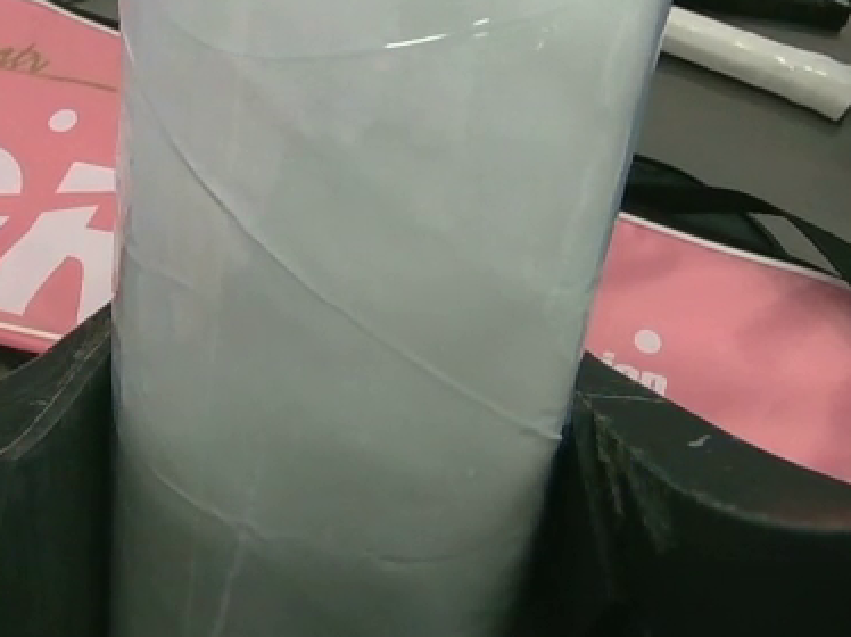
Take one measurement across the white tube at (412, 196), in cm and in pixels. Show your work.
True size ≈ 5.0 cm
Edge pixels: (122, 188), (616, 203)
Size in pixels = sqrt((616 - 122)^2 + (203 - 188)^2) = 494 px
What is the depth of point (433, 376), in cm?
8.4
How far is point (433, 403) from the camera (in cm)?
8.5
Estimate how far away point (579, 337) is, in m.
0.094
